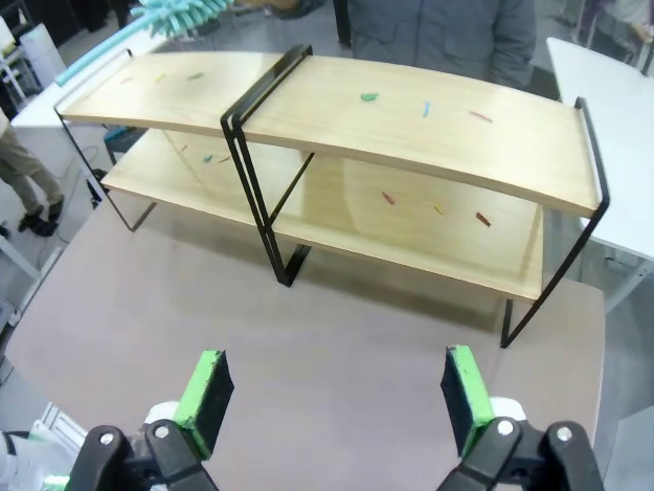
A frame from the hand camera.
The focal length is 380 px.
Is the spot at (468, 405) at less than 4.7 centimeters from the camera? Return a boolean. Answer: false
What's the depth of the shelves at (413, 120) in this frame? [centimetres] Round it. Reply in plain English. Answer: Depth: 39 centimeters.
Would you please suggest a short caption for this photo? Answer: Tabletop shelves ready for dusting
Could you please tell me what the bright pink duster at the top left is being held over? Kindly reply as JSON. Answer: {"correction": "The duster is light blue, not bright pink", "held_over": "the left end of the wooden shelving"}
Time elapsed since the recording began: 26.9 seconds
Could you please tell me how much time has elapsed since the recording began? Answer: 26.9 seconds
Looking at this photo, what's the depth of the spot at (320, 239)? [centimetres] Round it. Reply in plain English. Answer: Depth: 53 centimeters.
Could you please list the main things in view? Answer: There are wooden shelves with black metal frames, small colourful scraps, a light blue duster, a table, people in the background and two gripper fingers with green edges.
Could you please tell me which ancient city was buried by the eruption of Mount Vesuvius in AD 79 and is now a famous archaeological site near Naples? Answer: Pompeii
